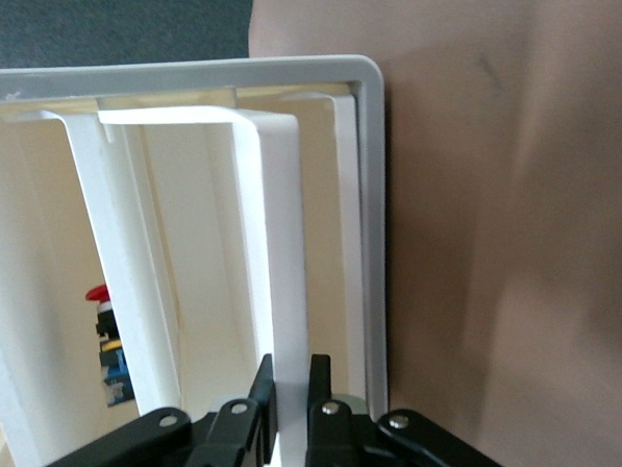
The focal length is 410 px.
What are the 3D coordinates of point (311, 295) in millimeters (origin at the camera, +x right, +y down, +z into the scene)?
(0, 44, 288)

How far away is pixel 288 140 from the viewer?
0.400 ft

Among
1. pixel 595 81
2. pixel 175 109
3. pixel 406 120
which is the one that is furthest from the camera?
pixel 406 120

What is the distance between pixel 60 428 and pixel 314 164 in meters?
0.223

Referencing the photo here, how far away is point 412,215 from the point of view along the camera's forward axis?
0.729 ft

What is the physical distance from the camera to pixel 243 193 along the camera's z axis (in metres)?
0.207

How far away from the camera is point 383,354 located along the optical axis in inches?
10.84

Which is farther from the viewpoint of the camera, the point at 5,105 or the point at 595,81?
the point at 5,105

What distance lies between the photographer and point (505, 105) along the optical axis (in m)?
0.147

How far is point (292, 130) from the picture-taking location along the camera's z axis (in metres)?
0.122

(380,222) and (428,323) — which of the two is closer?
(428,323)

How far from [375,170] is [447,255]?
70mm

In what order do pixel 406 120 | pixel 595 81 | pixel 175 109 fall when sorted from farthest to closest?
pixel 406 120
pixel 175 109
pixel 595 81

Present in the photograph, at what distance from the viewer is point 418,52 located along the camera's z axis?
19.6cm

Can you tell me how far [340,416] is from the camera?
114mm

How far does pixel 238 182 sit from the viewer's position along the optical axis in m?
0.302

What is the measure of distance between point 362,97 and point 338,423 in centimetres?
17.3

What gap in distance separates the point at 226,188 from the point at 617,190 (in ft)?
0.837

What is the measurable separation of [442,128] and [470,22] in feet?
0.146

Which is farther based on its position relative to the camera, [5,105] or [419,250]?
[419,250]

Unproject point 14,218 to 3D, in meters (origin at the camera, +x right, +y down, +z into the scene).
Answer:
(-0.175, -0.009, 0.240)

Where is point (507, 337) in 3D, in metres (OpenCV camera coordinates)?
(0.080, 0.042, 0.161)

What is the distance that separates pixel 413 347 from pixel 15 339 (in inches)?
8.75
